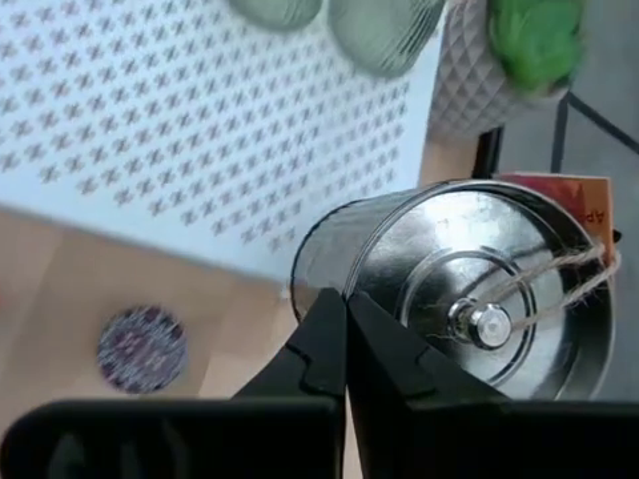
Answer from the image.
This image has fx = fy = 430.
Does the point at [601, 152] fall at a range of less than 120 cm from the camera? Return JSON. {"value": false}
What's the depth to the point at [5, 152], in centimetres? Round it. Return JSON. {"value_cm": 18}
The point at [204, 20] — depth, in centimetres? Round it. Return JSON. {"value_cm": 23}
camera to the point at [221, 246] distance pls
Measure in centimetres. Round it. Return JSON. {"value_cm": 22}
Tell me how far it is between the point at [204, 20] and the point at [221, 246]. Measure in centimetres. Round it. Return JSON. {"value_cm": 12}
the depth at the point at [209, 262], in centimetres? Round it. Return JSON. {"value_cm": 22}
